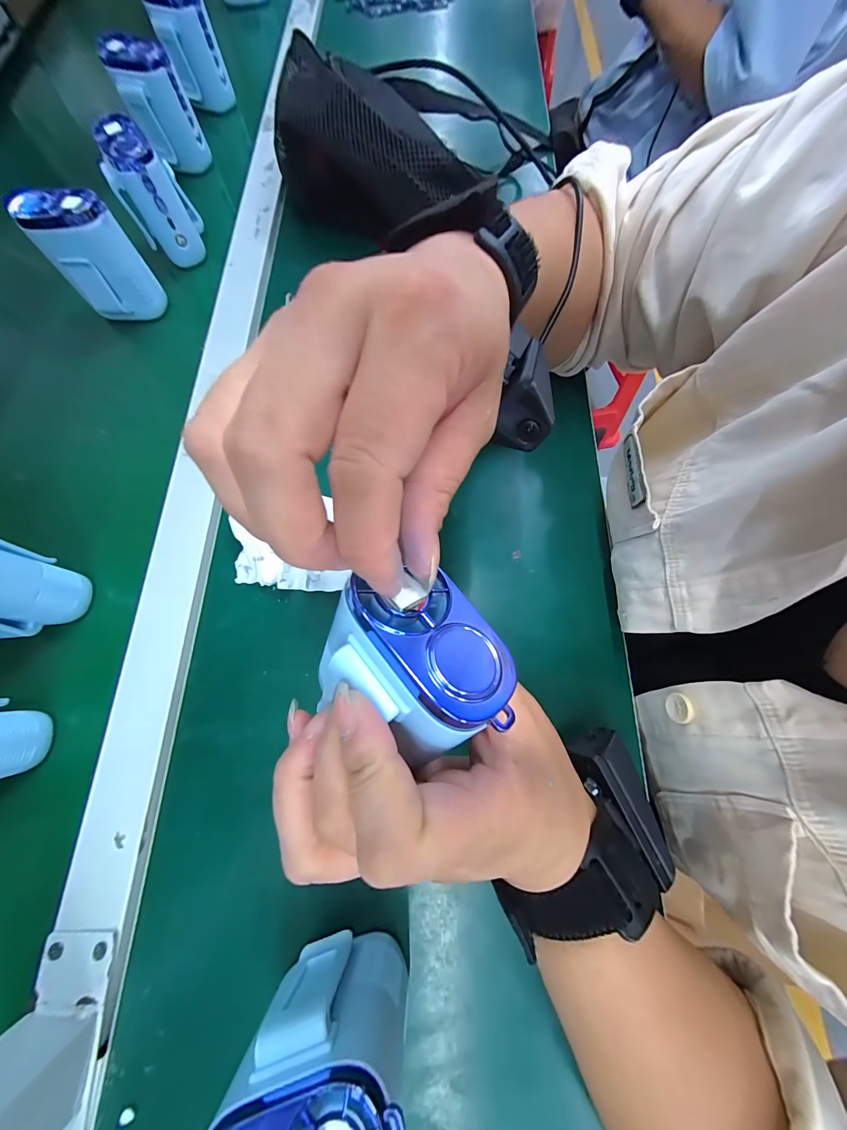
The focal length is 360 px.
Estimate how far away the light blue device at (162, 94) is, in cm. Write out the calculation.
Opposite edges: (120, 32), (196, 174)
Actual span ≈ 17.0 cm
Span in pixels = √((196 − 120)² + (174 − 32)²) = 161 px
Depth = focal length × actual span ÷ span in pixels = 360 × 17.0 ÷ 161 = 38.0 cm
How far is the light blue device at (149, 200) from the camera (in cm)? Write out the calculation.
Opposite edges: (100, 118), (200, 264)
Actual span ≈ 16.8 cm
Span in pixels = √((200 − 100)² + (264 − 118)²) = 177 px
Depth = focal length × actual span ÷ span in pixels = 360 × 16.8 ÷ 177 = 34.2 cm
